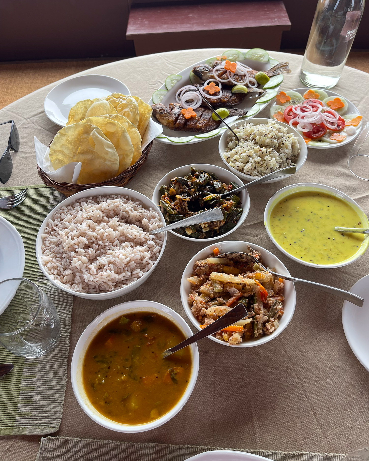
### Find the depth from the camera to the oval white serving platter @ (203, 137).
Depth: 772 millimeters.

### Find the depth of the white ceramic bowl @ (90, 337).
Depth: 542 millimeters.

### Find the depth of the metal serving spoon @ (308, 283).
Depth: 578 millimeters.

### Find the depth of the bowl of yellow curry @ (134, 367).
Depth: 537 millimeters.

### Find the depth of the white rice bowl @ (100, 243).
Depth: 605 millimeters.

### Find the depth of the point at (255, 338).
Depth: 547 millimeters.

